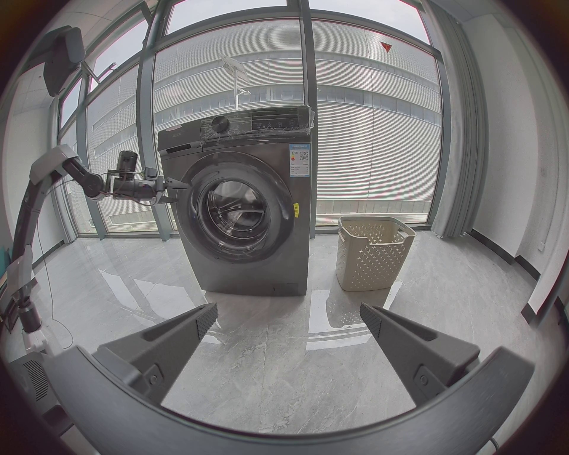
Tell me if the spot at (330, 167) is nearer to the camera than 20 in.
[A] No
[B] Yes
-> A
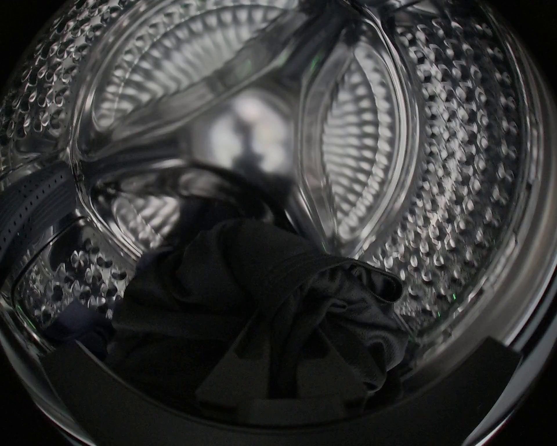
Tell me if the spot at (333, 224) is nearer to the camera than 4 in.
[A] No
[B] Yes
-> A
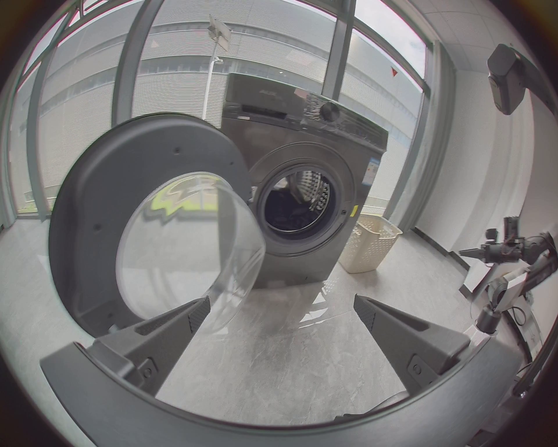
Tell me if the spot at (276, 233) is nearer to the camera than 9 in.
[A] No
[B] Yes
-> A
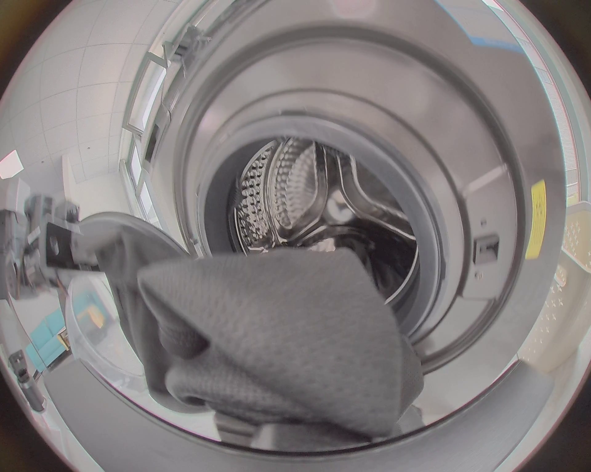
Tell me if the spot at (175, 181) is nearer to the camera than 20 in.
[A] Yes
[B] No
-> A
